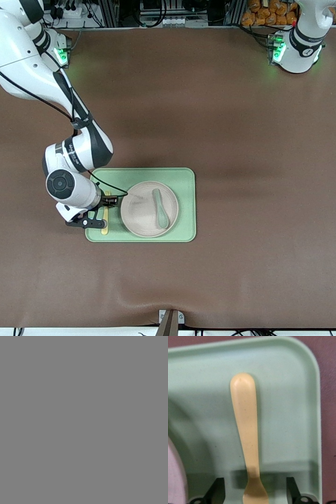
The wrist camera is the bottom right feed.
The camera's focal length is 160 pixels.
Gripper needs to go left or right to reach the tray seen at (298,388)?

From what I can see, right.

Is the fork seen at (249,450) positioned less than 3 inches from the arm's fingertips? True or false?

true

